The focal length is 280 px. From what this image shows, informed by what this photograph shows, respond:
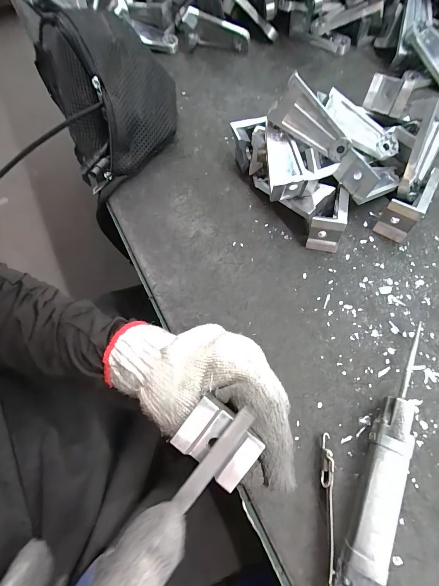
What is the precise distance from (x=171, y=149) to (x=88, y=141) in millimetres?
102

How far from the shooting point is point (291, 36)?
1.455ft

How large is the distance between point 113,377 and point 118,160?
0.814ft

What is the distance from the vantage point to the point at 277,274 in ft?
0.962

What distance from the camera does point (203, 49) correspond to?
43.9 centimetres

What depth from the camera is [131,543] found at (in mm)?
131

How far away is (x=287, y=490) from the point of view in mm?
167

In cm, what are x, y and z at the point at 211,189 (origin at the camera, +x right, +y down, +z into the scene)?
(-0.8, -12.5, 34.2)

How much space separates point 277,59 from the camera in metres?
0.428

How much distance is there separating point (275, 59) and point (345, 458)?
53.3cm

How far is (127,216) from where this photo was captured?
34.1 cm

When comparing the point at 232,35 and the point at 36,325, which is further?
the point at 232,35

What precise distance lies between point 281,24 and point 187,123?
238 millimetres

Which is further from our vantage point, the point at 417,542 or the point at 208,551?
the point at 208,551

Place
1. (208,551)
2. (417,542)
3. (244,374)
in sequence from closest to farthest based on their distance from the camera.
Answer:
(244,374)
(417,542)
(208,551)

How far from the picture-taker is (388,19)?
38.9 centimetres

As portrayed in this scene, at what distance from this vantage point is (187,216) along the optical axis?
333 millimetres

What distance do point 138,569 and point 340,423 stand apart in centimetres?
17.7

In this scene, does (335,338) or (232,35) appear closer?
(335,338)

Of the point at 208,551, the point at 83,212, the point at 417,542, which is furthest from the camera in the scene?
the point at 83,212

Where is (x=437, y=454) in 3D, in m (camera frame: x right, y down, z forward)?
(0.176, 0.130, 0.222)

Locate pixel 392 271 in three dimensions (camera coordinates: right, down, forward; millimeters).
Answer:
(178, -23, 283)

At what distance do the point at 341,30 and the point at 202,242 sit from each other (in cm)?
40.9
